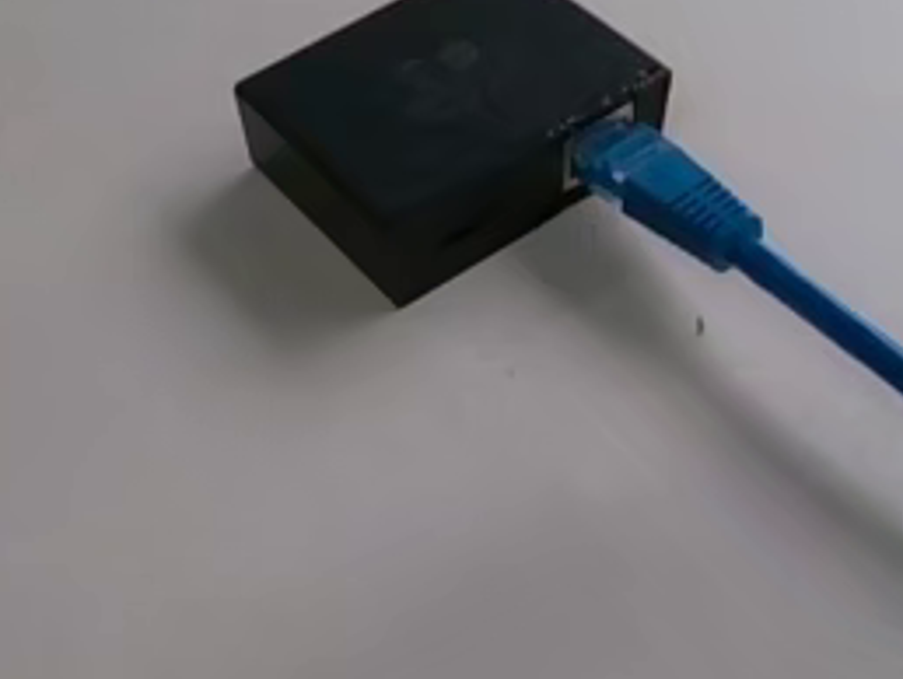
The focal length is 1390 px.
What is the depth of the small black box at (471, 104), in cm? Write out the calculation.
Physical span ~ 5.7 cm
Opposite edges: (302, 206), (602, 26)
Apparent span = sqrt((602 - 302)**2 + (206 - 26)**2) = 350 px
Distance from the camera = focal length * physical span / apparent span = 1390 * 5.7 / 350 = 22.6 cm
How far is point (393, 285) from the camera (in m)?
0.214
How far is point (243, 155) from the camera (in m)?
0.241
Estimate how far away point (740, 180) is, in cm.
22.5
